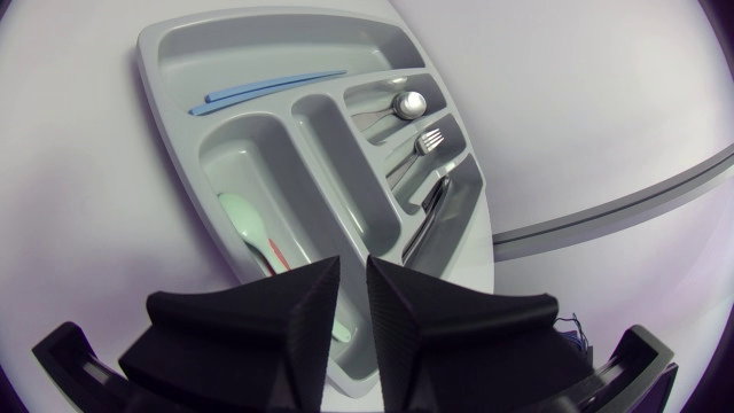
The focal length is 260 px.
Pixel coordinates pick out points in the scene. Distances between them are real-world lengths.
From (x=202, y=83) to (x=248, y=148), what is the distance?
0.06 meters

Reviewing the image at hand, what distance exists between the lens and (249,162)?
6.56 inches

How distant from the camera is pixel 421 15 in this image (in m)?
0.54

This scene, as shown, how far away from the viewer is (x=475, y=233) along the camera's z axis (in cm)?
44.6

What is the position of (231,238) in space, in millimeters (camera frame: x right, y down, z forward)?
(-63, 22, 119)

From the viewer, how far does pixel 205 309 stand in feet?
0.11

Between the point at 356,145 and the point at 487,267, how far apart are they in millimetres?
418

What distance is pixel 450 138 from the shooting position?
14.65 inches

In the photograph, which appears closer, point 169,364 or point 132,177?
point 169,364

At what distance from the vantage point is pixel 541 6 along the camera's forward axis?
37.3cm

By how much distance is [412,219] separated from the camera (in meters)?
0.21

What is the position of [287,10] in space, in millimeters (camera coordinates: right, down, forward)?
(-58, -153, 174)

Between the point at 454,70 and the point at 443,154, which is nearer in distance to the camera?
the point at 443,154

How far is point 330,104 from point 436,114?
0.603ft

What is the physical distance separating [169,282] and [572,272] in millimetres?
1051

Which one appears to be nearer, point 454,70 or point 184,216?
point 184,216

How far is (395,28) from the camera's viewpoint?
0.32 metres

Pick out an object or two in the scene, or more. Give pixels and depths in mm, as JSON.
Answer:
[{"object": "pale green spoon", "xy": [248, 218], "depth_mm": 151}, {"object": "fork", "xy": [424, 145], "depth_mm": 354}]
